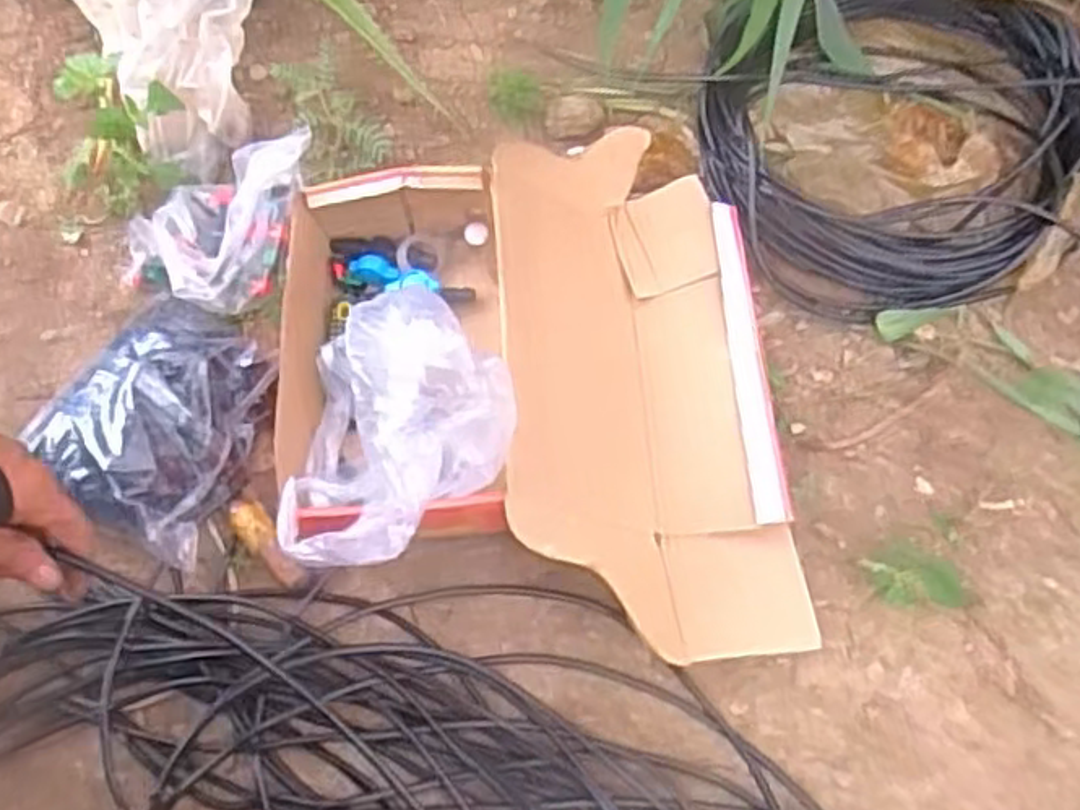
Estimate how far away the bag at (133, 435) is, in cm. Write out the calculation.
Opposite edges: (227, 316), (100, 526)
Physical size ≈ 19.9 cm
Size in pixels = √((227 - 100)² + (526 - 316)²) = 245 px
Focal length ≈ 990 px
Distance = focal length · physical size / size in pixels = 990 · 19.9 / 245 = 80.4 cm
